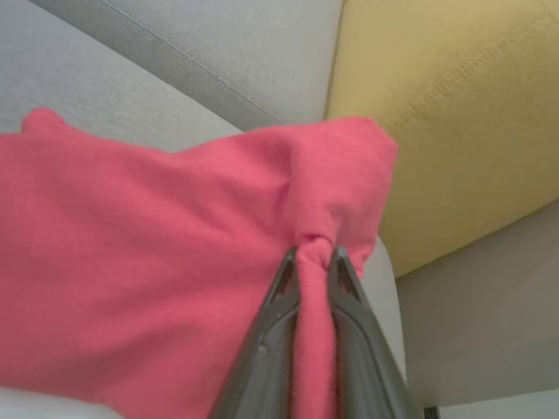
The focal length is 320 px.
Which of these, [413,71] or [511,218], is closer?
[413,71]

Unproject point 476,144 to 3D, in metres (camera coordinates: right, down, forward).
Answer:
(0.259, -0.087, 0.395)

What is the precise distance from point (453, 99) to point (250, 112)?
0.279 m

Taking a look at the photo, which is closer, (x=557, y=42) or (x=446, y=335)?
(x=557, y=42)

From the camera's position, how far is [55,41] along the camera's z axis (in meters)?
0.307

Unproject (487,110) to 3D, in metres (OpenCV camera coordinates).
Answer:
(0.257, -0.123, 0.370)

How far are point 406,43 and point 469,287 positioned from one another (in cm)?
41.0

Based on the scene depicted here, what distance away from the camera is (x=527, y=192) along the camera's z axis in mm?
430

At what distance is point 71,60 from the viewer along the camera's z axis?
0.302m

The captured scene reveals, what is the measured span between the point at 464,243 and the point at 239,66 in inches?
18.87

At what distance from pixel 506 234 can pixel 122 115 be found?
57.0 cm

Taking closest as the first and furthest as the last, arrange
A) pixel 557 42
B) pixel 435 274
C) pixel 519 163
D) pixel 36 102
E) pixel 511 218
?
pixel 36 102 → pixel 557 42 → pixel 519 163 → pixel 511 218 → pixel 435 274

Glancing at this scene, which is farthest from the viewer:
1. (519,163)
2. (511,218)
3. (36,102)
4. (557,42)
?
(511,218)

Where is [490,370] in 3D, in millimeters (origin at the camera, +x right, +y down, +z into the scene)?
(338, 259, 454)

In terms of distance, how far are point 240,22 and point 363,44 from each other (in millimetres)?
255

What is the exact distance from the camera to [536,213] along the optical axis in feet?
1.540

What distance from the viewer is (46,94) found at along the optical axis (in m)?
0.261

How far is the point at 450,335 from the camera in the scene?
49.1cm

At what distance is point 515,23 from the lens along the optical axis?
34.5 cm

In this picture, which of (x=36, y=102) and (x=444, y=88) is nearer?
(x=36, y=102)

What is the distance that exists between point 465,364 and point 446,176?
0.306 meters

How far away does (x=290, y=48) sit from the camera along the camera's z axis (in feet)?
2.098

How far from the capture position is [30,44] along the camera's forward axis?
0.286 metres
